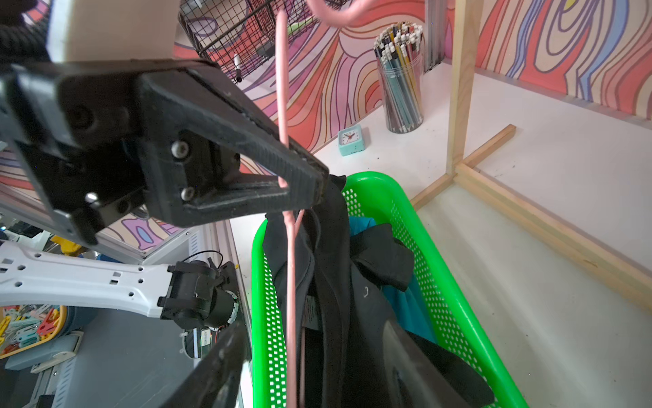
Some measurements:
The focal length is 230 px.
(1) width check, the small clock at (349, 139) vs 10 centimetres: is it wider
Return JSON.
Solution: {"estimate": false}
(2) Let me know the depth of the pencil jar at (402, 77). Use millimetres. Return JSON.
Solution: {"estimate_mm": 442}
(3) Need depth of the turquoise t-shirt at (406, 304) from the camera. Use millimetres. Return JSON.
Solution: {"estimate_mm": 296}
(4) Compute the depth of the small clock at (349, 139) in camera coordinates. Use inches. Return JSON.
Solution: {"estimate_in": 22}
